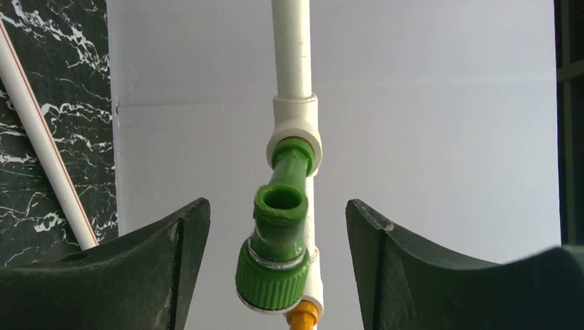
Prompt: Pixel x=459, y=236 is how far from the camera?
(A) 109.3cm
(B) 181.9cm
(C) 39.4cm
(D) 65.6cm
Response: D

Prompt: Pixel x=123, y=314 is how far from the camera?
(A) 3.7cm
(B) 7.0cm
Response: B

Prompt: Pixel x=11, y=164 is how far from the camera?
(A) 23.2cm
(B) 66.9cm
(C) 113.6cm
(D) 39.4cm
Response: D

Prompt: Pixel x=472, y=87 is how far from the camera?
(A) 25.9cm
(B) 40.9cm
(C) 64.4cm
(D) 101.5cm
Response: C

